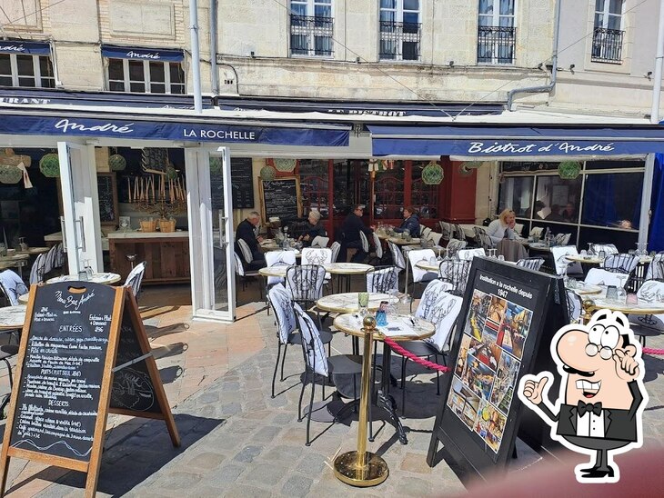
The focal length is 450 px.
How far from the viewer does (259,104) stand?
36.8 ft

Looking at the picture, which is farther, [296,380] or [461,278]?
[461,278]

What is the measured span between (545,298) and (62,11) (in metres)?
12.1

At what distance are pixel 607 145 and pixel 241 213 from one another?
8.32 metres

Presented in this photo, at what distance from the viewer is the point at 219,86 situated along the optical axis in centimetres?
1110

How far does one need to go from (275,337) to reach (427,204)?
8386mm

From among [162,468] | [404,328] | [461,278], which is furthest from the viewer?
[461,278]

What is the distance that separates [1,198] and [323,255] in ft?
28.4

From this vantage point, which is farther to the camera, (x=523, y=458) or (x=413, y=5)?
(x=413, y=5)

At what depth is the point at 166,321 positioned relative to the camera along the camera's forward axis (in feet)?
22.4

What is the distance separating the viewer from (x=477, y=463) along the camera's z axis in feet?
8.92

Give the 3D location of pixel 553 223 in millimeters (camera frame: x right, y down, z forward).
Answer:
(5859, -686, 11969)

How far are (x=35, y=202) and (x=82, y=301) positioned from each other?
10049mm

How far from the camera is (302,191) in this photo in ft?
40.8

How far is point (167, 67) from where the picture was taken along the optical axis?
1128 centimetres

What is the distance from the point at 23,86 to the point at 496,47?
11.9 meters

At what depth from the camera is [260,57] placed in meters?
11.2

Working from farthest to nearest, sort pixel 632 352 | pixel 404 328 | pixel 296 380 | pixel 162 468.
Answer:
pixel 296 380, pixel 404 328, pixel 162 468, pixel 632 352

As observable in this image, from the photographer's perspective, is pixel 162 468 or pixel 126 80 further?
pixel 126 80

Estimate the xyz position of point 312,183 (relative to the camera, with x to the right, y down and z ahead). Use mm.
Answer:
(-538, -1815, 12453)

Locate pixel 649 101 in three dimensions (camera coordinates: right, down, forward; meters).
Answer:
(9.21, -4.28, 13.10)

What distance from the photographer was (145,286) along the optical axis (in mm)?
8945

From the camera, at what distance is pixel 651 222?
364 inches
